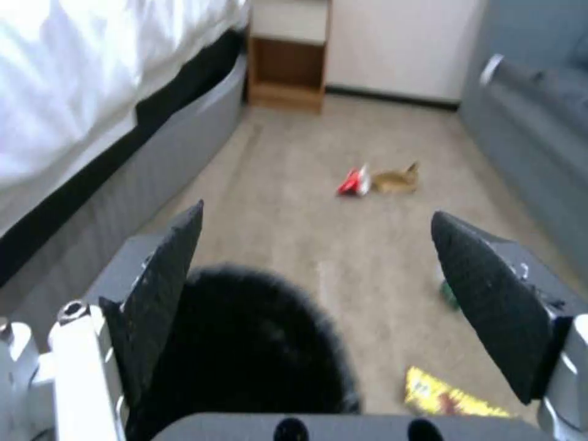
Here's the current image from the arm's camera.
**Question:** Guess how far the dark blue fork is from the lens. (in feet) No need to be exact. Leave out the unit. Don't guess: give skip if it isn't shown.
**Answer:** skip

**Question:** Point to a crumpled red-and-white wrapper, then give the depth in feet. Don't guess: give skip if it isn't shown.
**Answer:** (354,182), 3 feet

